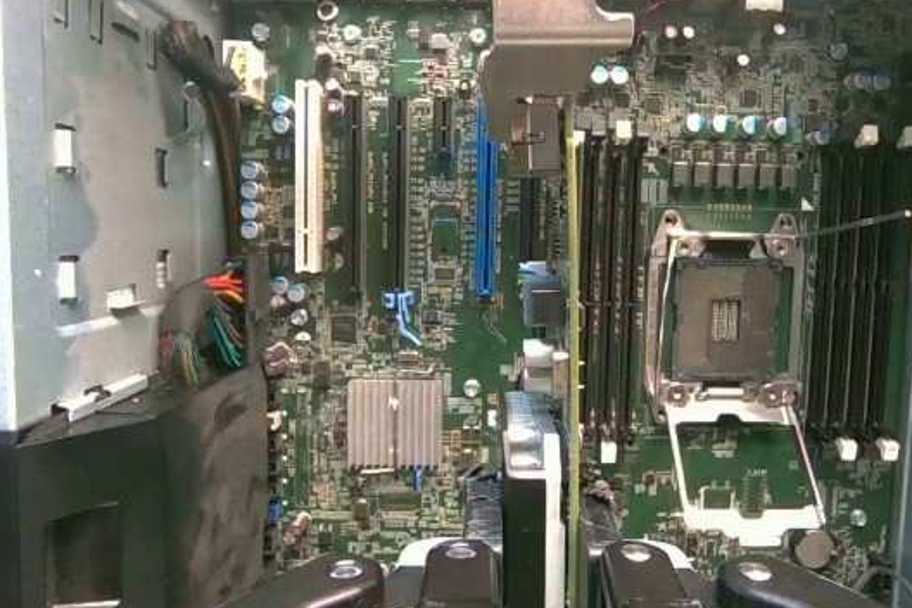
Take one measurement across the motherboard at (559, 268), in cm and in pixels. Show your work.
Actual size: about 30.6 cm
Edges: (270, 260), (905, 278)
Size in the image = sqrt((905 - 270)^2 + (278 - 260)^2) = 635 px
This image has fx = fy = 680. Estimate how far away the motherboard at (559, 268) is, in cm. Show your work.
Distance from the camera = focal length * actual size / size in the image = 680 * 30.6 / 635 = 32.8 cm
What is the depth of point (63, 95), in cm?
19.7
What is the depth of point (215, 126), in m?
0.30
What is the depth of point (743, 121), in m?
0.32
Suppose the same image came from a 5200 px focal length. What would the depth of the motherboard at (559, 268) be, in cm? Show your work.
Distance from the camera = focal length * actual size / size in the image = 5200 * 30.6 / 635 = 250.6 cm
